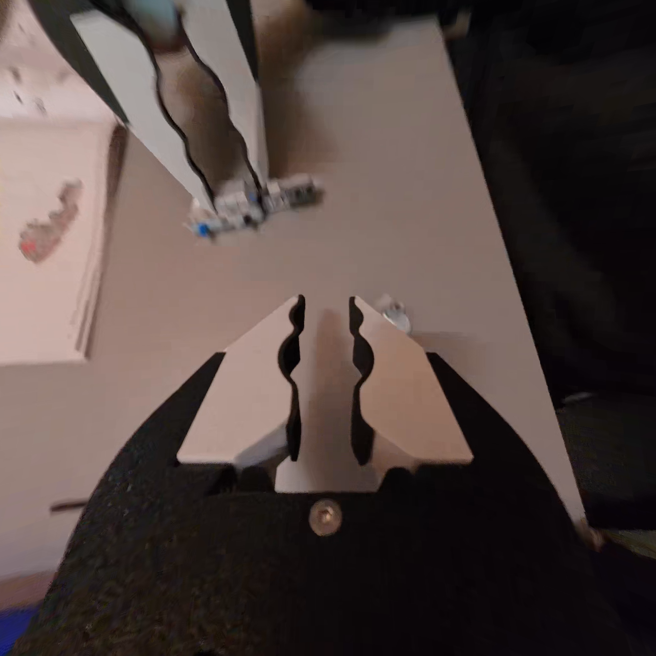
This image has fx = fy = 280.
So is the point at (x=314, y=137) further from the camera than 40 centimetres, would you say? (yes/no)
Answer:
no
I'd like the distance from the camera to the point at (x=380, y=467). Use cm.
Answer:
7.2
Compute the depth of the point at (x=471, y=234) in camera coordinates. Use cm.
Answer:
20.3
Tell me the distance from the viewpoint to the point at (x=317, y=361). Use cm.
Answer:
18.3
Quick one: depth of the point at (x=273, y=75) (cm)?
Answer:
24.2
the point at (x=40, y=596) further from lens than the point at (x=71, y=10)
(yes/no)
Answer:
yes
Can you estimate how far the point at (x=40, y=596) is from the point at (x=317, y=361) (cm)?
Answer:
20.5
